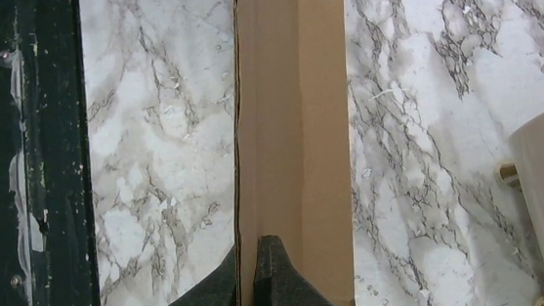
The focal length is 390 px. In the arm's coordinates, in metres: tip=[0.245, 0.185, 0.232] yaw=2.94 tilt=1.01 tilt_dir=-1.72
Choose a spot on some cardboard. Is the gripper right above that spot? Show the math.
Cardboard: pixel (310, 199)
Where the gripper would land: (284, 242)
Error right in the image ≈ 0.021 m
Error up in the image ≈ 0.023 m
Image right, in the arm's axes = (cos(yaw), sin(yaw)) = (cos(2.94), sin(2.94)) = (-0.980, 0.200)
Image up, in the arm's axes = (-sin(yaw), cos(yaw)) = (-0.200, -0.980)
Move = error right * image right + error up * image up = 0.021 * (-0.980, 0.200) + 0.023 * (-0.200, -0.980) = (-0.025, -0.018) m
New position = tip + move = (0.245, 0.185) + (-0.025, -0.018) = (0.220, 0.167) m
Length of the move = sqrt((-0.025)^2 + (-0.018)^2) = 0.031 m
Lined up (within 0.02 m)? 0.031 >= 0.02, so no
